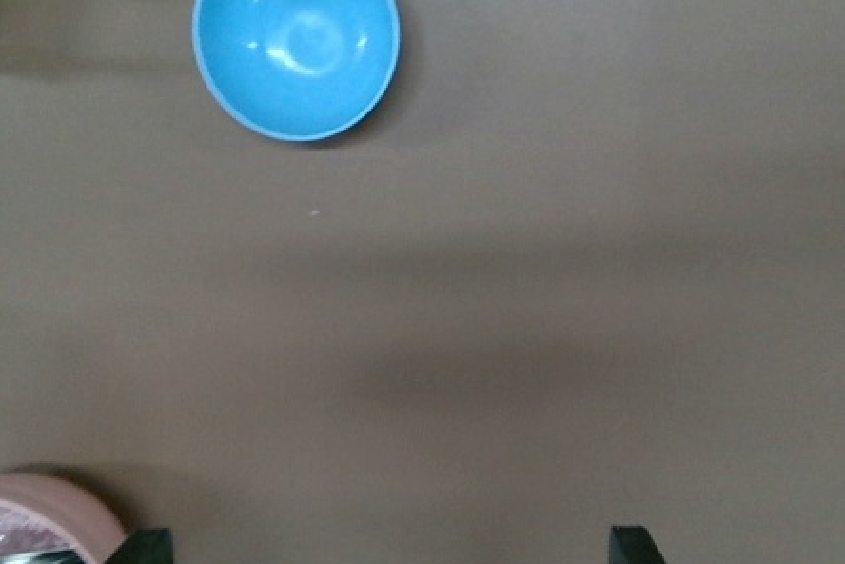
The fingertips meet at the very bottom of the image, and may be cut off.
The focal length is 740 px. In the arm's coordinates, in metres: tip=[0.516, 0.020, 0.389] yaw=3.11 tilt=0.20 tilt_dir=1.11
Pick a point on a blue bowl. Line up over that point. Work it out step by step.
Blue bowl: at (295, 21)
Spot straight below the gripper: (469, 205)
Gap right in the picture ≈ -0.117 m
Gap up in the picture ≈ 0.131 m
Picture right, in the arm's axes = (cos(yaw), sin(yaw)) = (cos(3.11), sin(3.11)) = (-1.000, 0.032)
Picture up, in the arm's axes = (-sin(yaw), cos(yaw)) = (-0.032, -1.000)
Move = gap right * picture right + gap up * picture up = -0.117 * (-1.000, 0.032) + 0.131 * (-0.032, -1.000) = (0.113, -0.135) m
Goal = tip + move = (0.516, 0.020) + (0.113, -0.135) = (0.629, -0.115) m
Distance to move = sqrt(0.113^2 + (-0.135)^2) = 0.176 m
Already lined up (within 0.02 m)? 0.176 >= 0.02, so no
